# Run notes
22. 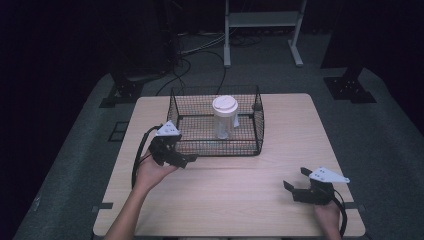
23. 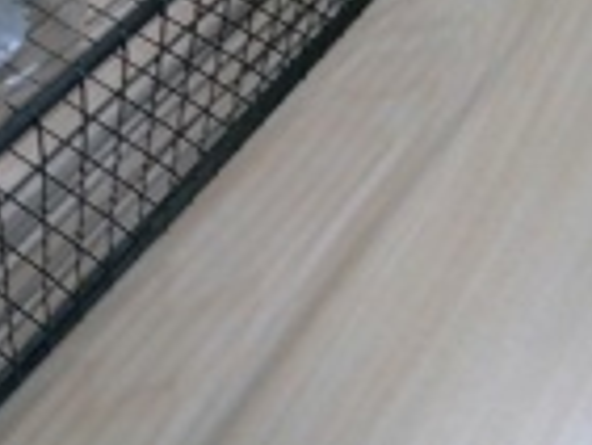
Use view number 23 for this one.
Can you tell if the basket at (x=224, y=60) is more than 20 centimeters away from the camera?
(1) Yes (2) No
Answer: 1
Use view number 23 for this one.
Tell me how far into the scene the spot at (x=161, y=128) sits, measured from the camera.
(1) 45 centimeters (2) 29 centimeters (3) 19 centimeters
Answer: 2
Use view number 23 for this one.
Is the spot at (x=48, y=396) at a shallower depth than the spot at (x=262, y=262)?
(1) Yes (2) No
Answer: 1
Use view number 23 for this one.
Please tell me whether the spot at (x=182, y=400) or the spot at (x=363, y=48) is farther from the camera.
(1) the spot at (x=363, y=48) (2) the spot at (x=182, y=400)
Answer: 1
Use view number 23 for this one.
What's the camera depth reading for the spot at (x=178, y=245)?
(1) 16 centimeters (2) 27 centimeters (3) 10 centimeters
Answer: 2
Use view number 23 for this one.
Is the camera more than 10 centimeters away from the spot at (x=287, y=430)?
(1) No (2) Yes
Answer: 2
